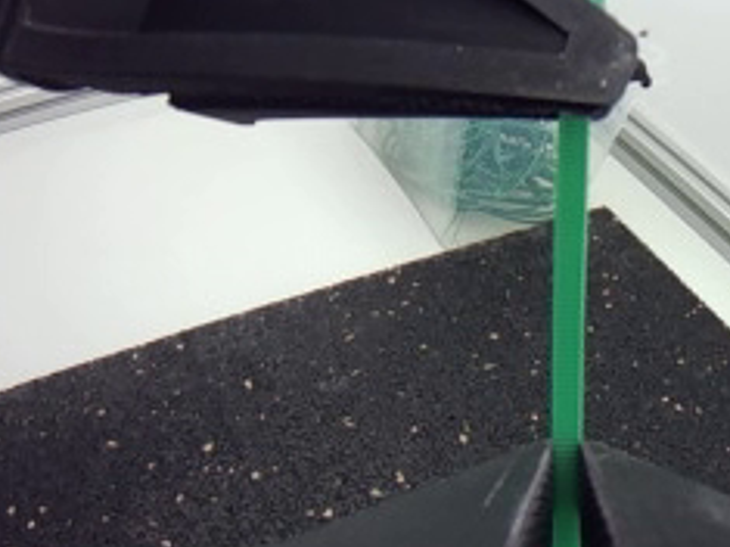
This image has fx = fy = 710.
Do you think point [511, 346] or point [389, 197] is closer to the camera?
point [511, 346]
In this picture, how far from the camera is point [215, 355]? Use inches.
18.6
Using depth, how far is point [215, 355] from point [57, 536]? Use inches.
6.5
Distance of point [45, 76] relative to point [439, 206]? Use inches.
19.6
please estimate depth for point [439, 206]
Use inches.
22.3
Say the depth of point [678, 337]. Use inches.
19.8
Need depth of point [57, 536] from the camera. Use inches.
14.6
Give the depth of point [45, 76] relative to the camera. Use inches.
3.1
